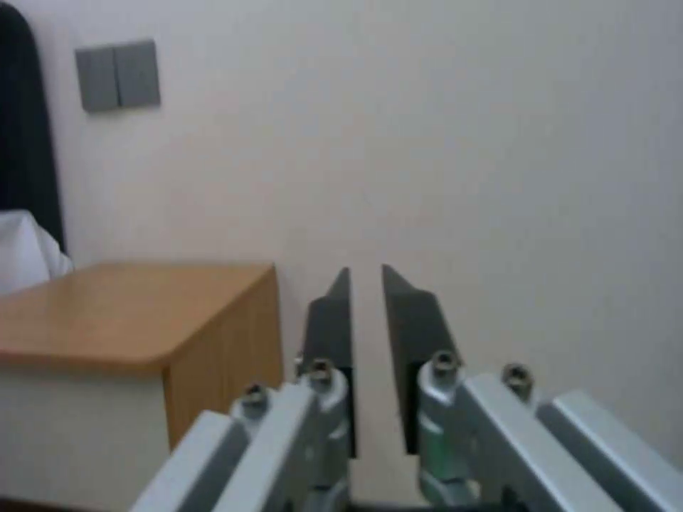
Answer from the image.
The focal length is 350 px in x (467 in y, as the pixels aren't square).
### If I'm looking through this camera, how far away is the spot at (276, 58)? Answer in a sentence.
Relative to the camera, the spot at (276, 58) sits at a depth of 24.1 inches.

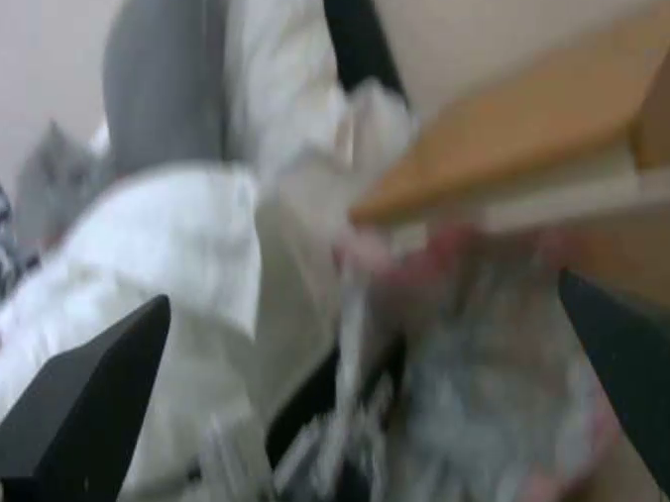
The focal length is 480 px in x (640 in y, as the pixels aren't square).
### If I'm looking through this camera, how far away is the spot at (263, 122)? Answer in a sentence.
Relative to the camera, the spot at (263, 122) sits at a depth of 33.2 inches.

